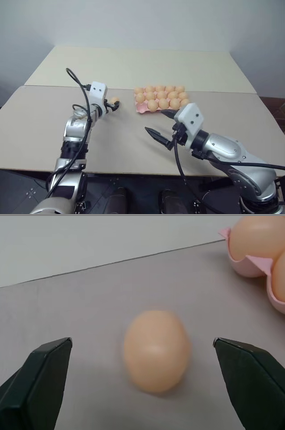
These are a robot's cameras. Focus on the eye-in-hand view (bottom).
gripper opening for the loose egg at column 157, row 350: 0.04 m
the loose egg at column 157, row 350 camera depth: 0.12 m
